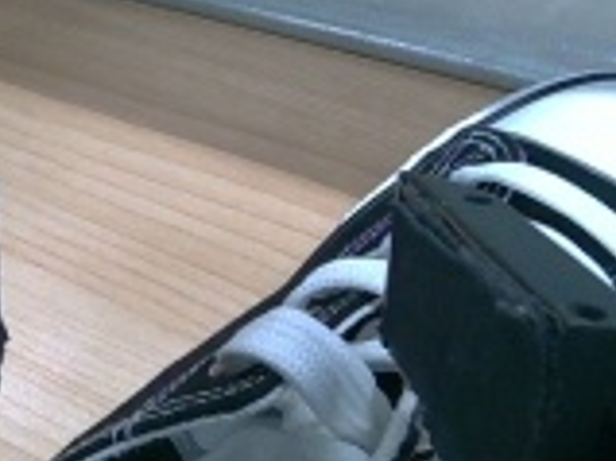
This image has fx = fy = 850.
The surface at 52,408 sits 21 centimeters from the camera.
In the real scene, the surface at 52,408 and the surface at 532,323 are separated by 16 centimeters, point to point.
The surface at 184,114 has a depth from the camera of 28 centimeters.
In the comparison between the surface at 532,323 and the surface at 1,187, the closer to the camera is the surface at 532,323.
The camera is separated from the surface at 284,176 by 26 centimeters.
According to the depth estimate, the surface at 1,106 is 29 centimeters from the camera.
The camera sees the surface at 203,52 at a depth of 30 centimeters.
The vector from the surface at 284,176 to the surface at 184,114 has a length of 4 centimeters.
